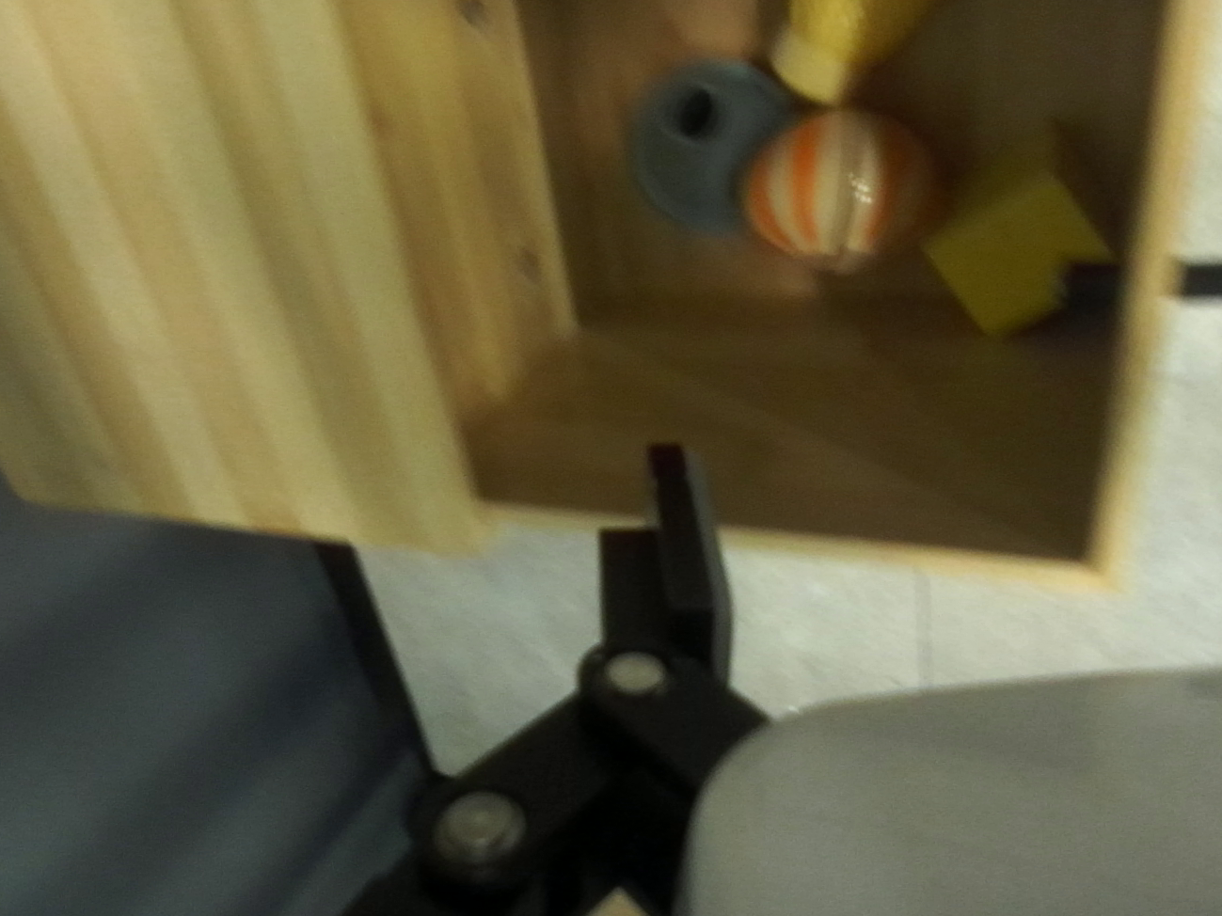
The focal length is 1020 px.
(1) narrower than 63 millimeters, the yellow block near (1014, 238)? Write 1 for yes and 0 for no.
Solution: 1
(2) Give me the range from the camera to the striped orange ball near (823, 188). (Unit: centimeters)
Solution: 30.6 centimeters
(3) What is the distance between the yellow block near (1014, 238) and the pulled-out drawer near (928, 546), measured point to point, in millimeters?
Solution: 113 millimeters
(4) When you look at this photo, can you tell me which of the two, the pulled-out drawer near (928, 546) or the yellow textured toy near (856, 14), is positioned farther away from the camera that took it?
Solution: the yellow textured toy
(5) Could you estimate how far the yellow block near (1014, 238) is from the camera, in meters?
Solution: 0.289 meters
